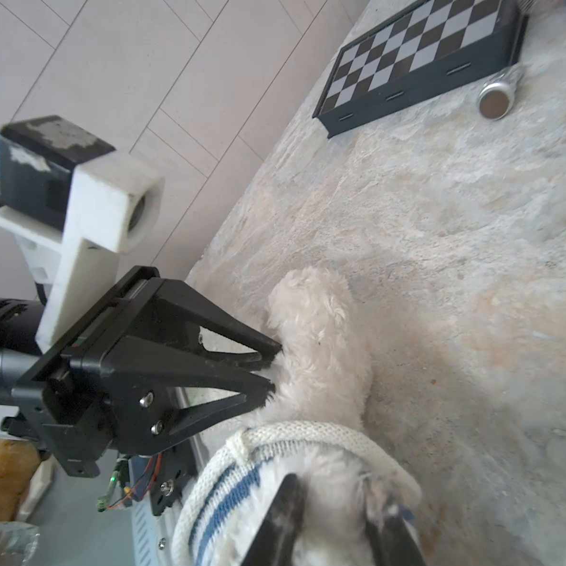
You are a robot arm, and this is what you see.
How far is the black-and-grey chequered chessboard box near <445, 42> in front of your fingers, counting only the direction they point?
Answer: Around 0.343 m to go.
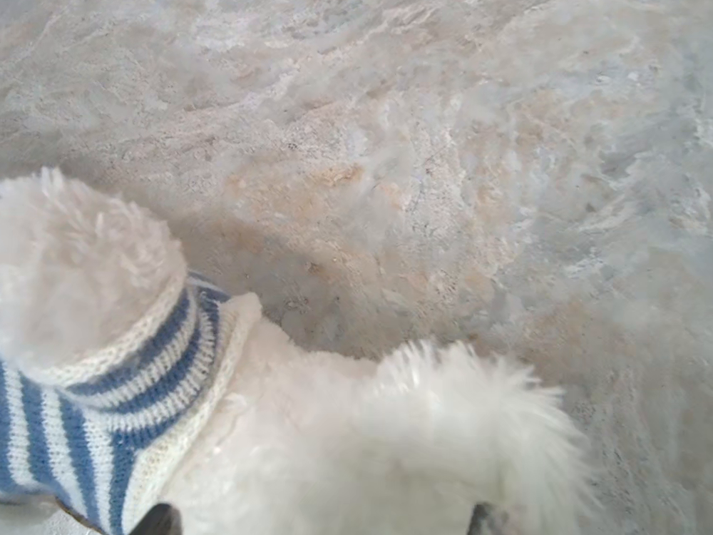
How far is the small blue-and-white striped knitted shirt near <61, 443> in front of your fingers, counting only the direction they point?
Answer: Around 0.056 m to go.
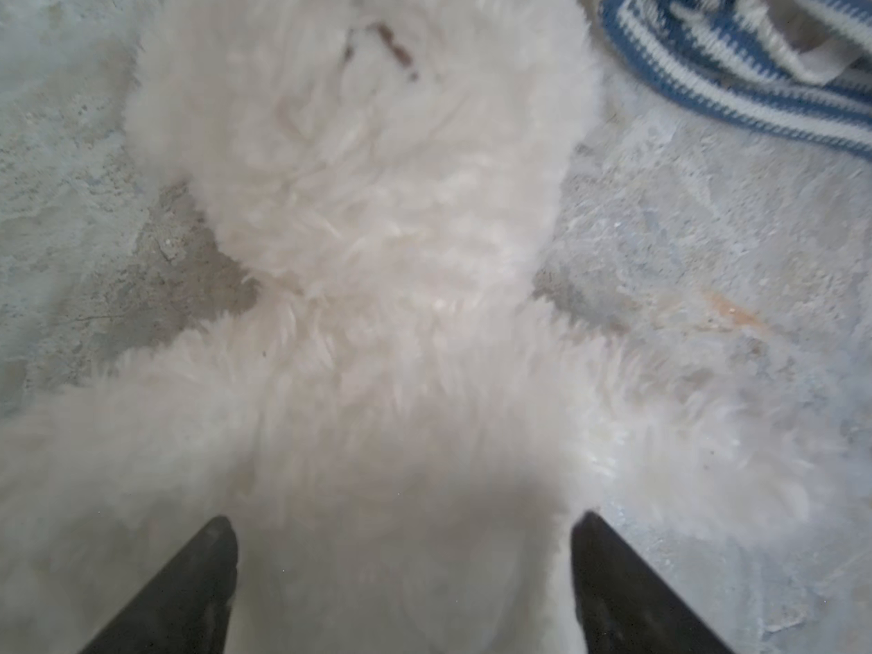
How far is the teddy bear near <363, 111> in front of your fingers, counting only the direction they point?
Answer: Around 0.040 m to go.
